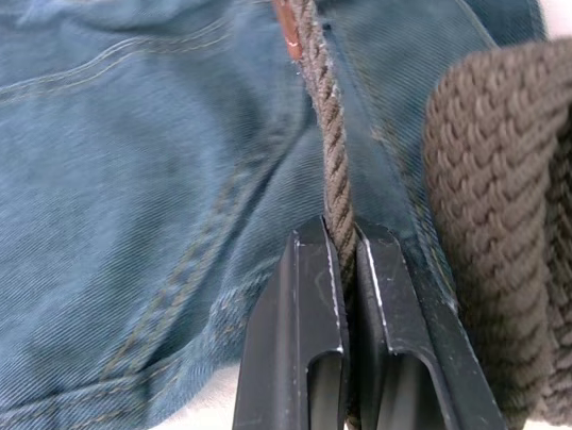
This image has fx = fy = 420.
**Which one is closer to the lens, the point at x=475, y=13 or the point at x=71, y=242, in this image?**
the point at x=71, y=242

**Let me check the distance from the point at x=165, y=159 to the point at x=386, y=275. I need it in cm. Roughly is fine.**
about 10 cm

**What's the distance to the point at x=165, y=159 from the camera position? I need it in cm. Roughly is fine.**
about 14 cm

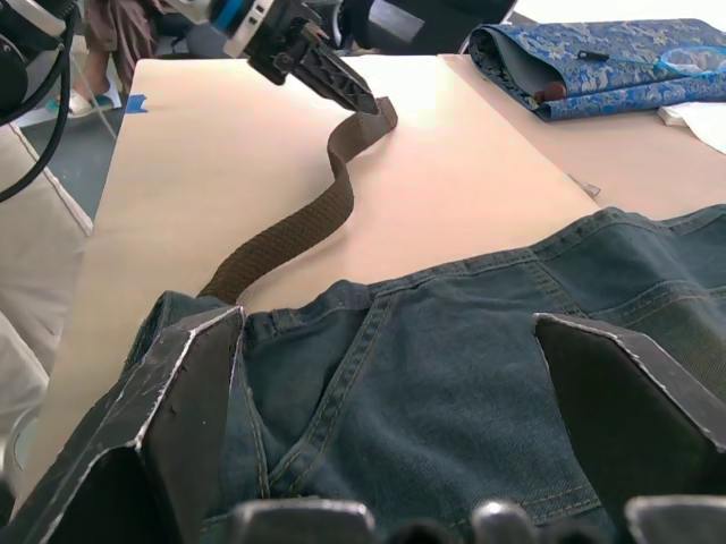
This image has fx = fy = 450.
**Which one is closer to the lens, the point at x=691, y=339 or the point at x=610, y=507, in this image?**
the point at x=610, y=507

**Let me check the distance from the point at x=389, y=283 to the point at x=380, y=406. I need it in cm. Roughly is fine.**
about 9 cm

**What's the distance to the point at x=360, y=272 from the camera position? I need it in cm. Roughly is fine.**
about 29 cm

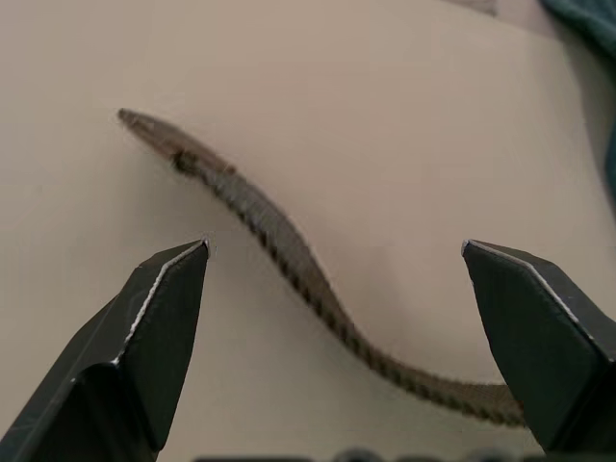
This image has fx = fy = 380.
**Which one is closer to the lens, the point at x=307, y=279 or the point at x=522, y=295, in this image?**
the point at x=522, y=295

**Let me check the distance from the point at x=121, y=176 to the point at x=550, y=38. I need it in cm. Roughly is fine.**
about 23 cm

**What's the distance to the point at x=506, y=341 from the camera position? I need it in cm. Roughly is fine.**
about 8 cm

